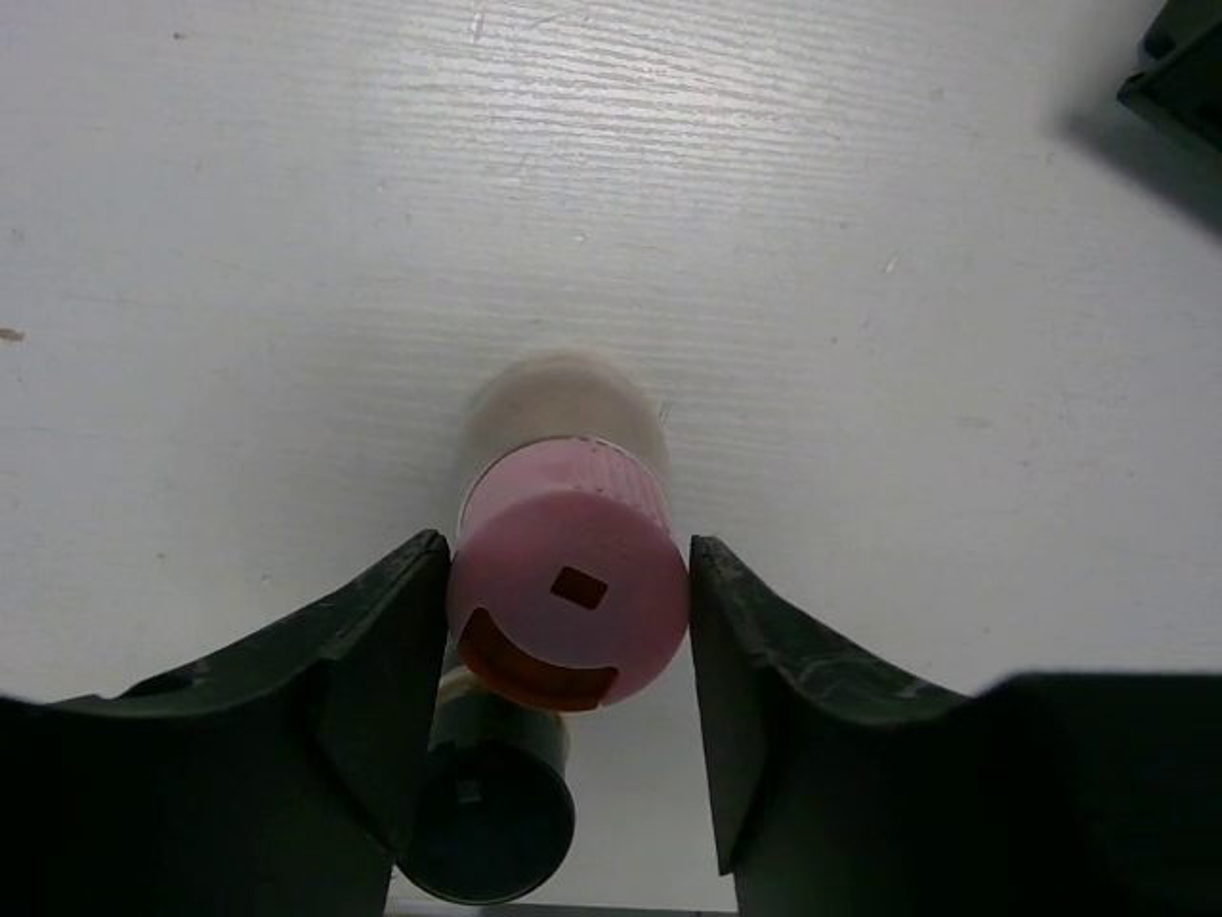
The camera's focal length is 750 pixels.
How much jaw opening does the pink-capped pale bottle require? Around 3.9 cm.
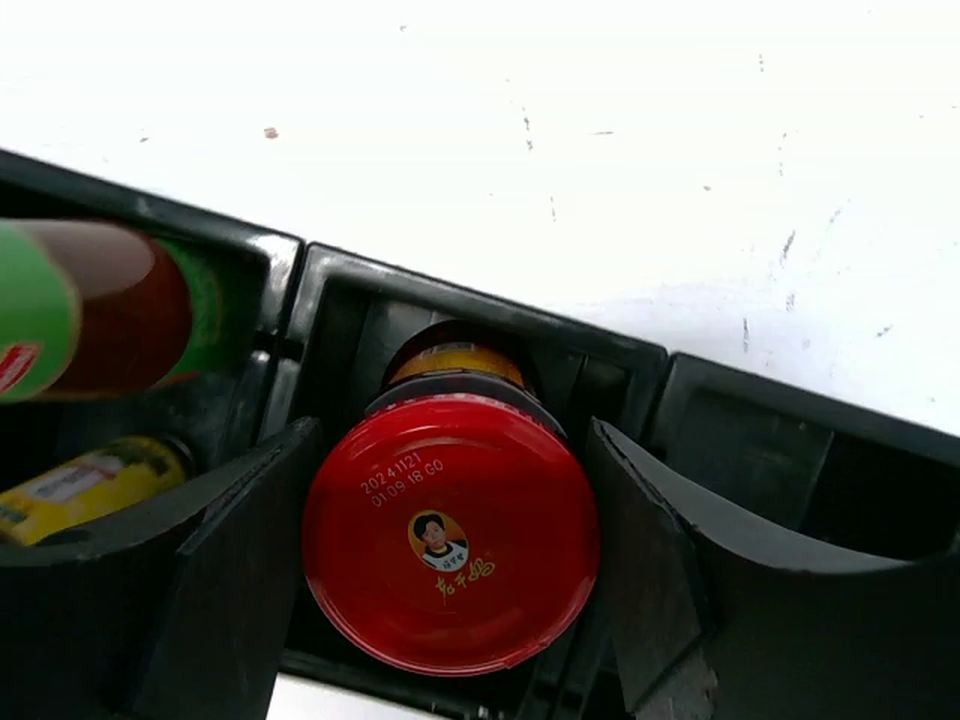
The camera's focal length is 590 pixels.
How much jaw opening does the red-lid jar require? Around 6.0 cm.
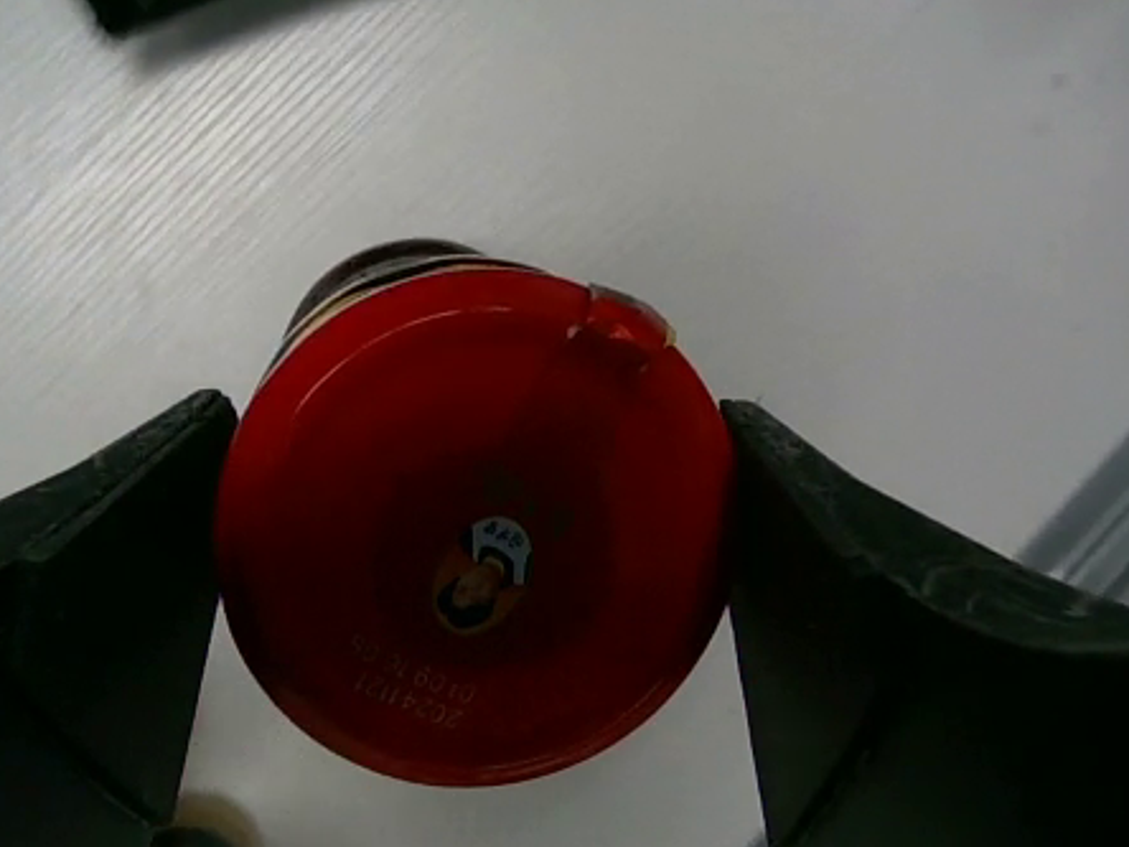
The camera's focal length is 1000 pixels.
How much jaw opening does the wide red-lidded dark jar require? Around 6.3 cm.
